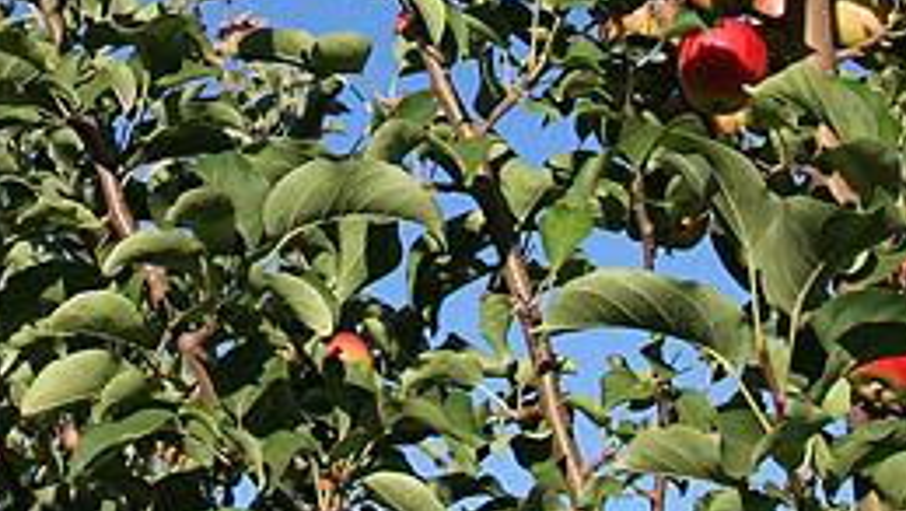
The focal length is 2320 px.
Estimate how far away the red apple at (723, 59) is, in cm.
287.7
